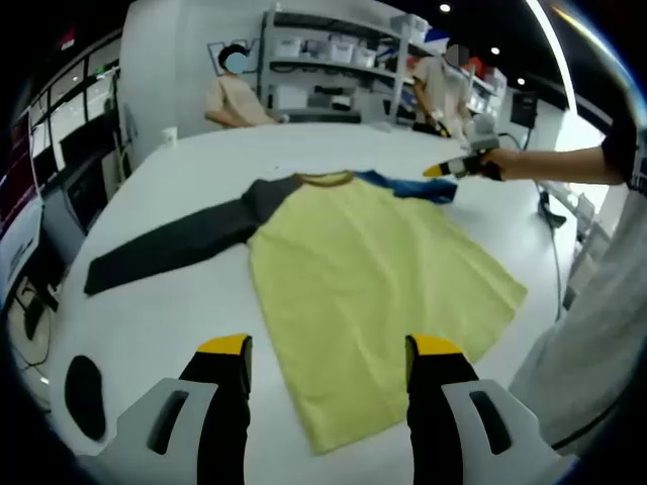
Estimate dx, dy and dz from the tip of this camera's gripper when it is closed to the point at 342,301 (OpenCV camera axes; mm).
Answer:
(17, 11, 100)

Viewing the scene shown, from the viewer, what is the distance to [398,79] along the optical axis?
1.845m

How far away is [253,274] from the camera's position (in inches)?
9.51

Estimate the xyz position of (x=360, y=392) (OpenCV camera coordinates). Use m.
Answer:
(0.027, 0.129, 0.153)

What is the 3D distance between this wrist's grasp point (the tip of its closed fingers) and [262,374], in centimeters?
9.3

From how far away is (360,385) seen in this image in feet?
0.517

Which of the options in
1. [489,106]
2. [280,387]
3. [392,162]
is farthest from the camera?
[489,106]

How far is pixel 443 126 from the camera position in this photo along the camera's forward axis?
4.052 feet

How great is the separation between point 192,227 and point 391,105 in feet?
8.464

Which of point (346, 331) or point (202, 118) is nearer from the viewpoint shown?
point (346, 331)

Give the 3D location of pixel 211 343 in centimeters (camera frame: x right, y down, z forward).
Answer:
(-5.7, 4.9, 8.6)

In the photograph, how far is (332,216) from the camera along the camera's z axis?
33.5 cm

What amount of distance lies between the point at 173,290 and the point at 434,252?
362 millimetres

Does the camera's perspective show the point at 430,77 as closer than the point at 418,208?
No

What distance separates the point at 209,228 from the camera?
0.933 feet

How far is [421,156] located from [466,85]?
1353mm

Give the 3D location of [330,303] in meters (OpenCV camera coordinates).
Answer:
(0.001, 0.063, 0.221)

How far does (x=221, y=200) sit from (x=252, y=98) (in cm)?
143.8

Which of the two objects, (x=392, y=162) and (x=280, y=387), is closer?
(x=280, y=387)

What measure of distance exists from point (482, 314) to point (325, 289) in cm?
21.0

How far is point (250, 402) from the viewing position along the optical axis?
0.137 meters

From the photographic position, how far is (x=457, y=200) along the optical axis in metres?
0.459

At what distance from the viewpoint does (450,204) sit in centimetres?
43.2

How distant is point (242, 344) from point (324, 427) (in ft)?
0.376

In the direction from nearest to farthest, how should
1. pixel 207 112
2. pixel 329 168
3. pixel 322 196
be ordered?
1. pixel 322 196
2. pixel 329 168
3. pixel 207 112

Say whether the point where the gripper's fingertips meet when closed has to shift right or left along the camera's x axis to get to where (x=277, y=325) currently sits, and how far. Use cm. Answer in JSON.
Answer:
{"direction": "left", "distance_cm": 4.8}

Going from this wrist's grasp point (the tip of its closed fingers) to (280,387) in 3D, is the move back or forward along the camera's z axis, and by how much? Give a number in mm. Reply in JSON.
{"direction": "forward", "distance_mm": 28}
